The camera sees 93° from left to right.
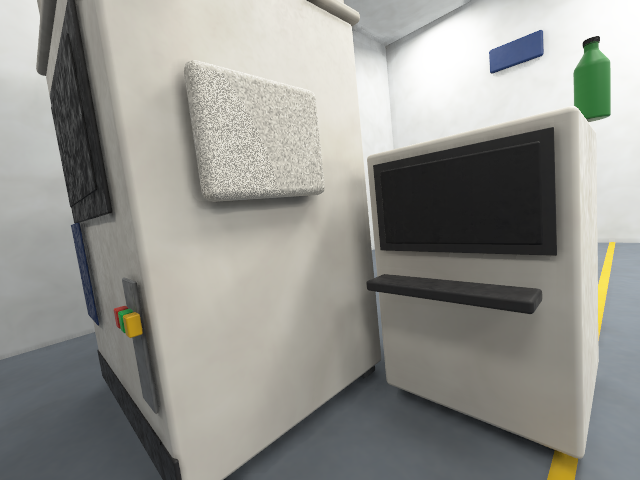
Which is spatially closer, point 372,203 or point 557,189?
point 557,189

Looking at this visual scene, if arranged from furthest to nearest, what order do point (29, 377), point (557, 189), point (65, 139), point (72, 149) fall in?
point (29, 377), point (65, 139), point (72, 149), point (557, 189)

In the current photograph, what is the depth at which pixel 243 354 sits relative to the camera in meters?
1.029

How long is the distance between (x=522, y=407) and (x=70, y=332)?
3280 mm

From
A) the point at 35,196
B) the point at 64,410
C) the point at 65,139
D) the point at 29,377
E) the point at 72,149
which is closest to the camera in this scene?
the point at 72,149

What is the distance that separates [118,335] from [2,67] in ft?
8.630

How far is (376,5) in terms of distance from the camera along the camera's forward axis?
4753mm

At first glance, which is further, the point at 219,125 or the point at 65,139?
the point at 65,139

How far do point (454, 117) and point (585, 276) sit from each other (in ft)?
16.987

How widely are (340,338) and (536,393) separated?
72.8 centimetres

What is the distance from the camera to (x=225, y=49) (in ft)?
3.221

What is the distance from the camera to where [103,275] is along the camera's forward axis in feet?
4.117

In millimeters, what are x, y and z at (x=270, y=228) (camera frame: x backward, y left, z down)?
(-1106, 181, -42)

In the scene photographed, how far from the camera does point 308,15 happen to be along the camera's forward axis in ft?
4.060

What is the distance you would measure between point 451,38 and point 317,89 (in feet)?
17.431

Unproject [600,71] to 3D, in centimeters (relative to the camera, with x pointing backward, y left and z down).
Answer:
(-104.5, -97.1, -58.3)

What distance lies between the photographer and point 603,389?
4.243ft

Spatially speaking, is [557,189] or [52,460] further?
[52,460]

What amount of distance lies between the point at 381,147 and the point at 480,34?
229.6 cm

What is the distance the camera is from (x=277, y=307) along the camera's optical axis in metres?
1.129

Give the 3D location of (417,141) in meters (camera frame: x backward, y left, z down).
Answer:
(-5.867, -1.893, -1.913)

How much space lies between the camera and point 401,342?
1308mm

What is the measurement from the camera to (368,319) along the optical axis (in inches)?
60.07
